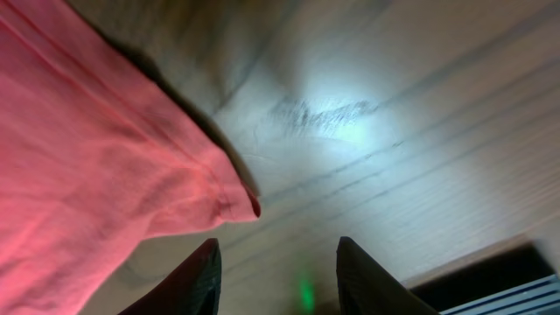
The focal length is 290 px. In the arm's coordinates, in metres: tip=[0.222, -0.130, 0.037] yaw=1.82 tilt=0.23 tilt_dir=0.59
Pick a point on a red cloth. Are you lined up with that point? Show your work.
Red cloth: pixel (117, 176)
Going straight down, the gripper lands at: (269, 163)
Error right in the picture ≈ -0.074 m
Error up in the picture ≈ -0.006 m
Picture right, in the arm's axes = (cos(yaw), sin(yaw)) = (cos(1.82), sin(1.82)) = (-0.247, 0.969)
Picture up, in the arm's axes = (-sin(yaw), cos(yaw)) = (-0.969, -0.247)
Move = error right × picture right + error up × picture up = -0.074 × (-0.247, 0.969) + (-0.006) × (-0.969, -0.247) = (0.024, -0.070) m
Goal = tip + move = (0.222, -0.130) + (0.024, -0.070) = (0.246, -0.200) m
Length of the move = √(0.024² + (-0.070)²) = 0.074 m
Lined up (within 0.02 m)? 0.074 ≥ 0.02, so no
